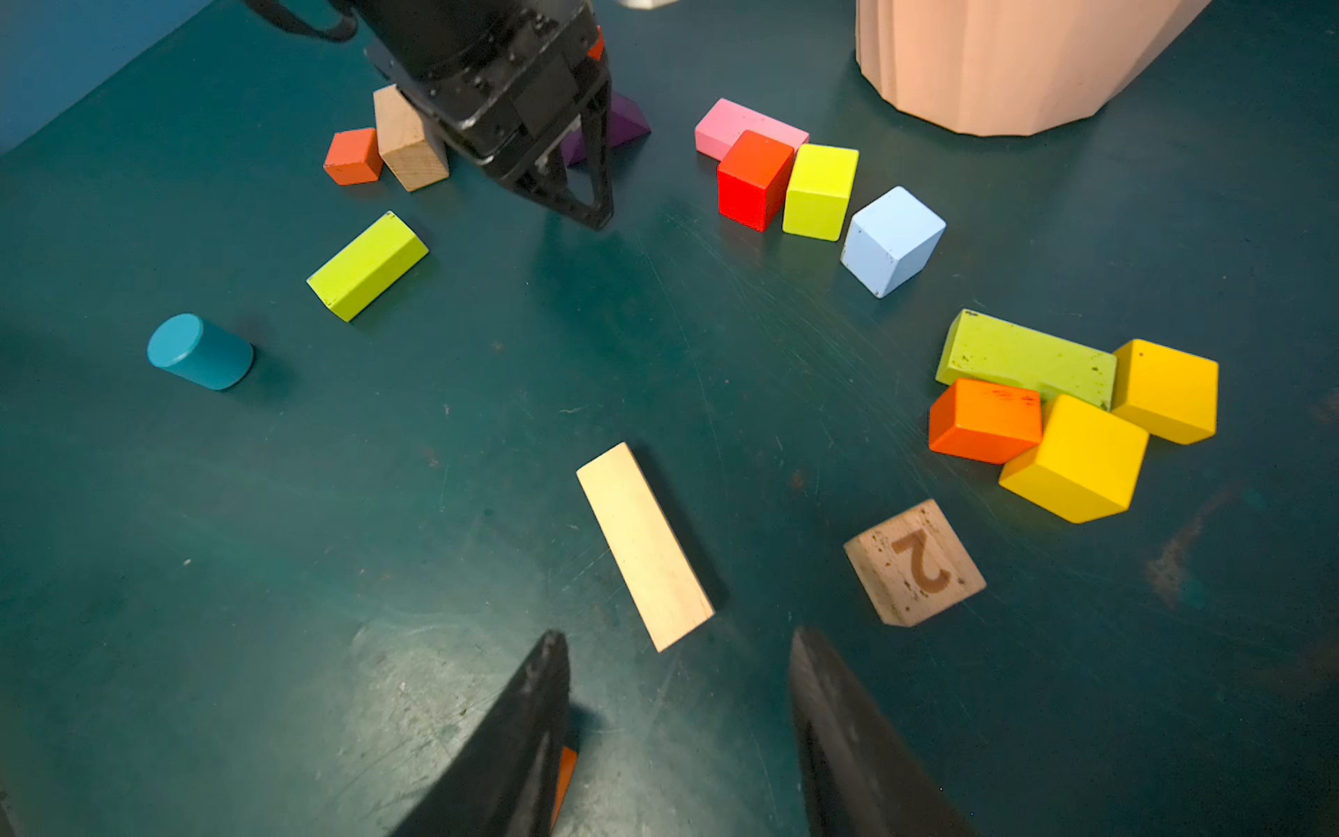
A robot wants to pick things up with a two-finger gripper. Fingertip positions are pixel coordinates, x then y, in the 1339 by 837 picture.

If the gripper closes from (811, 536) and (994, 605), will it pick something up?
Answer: Yes

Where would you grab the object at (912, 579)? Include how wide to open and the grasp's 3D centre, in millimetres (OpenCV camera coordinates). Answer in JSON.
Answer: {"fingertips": [[860, 505], [940, 638]], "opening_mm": 50, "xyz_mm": [88, 63, 181]}

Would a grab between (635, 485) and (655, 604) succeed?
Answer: No

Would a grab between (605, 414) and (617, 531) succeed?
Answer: No

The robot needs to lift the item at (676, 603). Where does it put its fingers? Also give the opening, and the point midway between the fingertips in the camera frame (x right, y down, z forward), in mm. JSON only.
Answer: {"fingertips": [[596, 573], [692, 512]], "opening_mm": 47, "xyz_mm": [-11, 59, 200]}

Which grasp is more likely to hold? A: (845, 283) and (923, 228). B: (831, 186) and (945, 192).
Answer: A

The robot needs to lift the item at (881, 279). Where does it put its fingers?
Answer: [[823, 257], [946, 269]]

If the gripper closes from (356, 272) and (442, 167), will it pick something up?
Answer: No

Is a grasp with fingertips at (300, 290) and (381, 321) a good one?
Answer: Yes

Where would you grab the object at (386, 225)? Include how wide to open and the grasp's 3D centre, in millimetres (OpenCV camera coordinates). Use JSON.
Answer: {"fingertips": [[317, 327], [411, 213]], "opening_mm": 85, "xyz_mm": [-182, -70, 281]}

